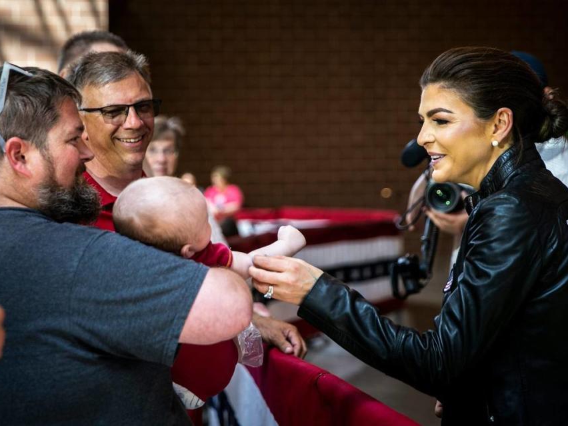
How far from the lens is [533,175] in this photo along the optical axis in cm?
152

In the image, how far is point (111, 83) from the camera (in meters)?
2.19

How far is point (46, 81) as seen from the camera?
4.59 feet

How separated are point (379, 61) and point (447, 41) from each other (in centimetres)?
124

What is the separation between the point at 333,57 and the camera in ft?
37.6

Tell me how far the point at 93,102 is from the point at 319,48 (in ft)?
31.6

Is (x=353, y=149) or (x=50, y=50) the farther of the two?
(x=353, y=149)

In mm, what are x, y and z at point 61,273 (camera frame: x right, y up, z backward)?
(-409, -110, -1201)

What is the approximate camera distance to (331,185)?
11648mm

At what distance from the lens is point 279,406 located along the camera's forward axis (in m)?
2.04

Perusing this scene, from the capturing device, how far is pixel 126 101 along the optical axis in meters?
2.21

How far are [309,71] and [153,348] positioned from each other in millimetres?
10629

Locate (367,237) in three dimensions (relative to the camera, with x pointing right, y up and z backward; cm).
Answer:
(90, -27, -703)

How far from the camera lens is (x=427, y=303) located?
805 centimetres

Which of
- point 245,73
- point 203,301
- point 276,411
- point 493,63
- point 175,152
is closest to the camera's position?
point 203,301

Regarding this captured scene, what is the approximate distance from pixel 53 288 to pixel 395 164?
35.5ft

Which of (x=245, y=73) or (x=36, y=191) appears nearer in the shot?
(x=36, y=191)

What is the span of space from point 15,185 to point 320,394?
96 cm

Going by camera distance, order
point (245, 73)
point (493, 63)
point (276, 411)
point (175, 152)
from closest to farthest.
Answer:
point (493, 63), point (276, 411), point (175, 152), point (245, 73)

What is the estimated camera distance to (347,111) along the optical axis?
11.6 metres

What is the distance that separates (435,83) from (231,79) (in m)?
10.0

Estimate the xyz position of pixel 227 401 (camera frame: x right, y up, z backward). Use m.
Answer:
(-0.23, -0.76, -2.64)

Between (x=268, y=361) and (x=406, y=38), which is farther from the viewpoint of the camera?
(x=406, y=38)
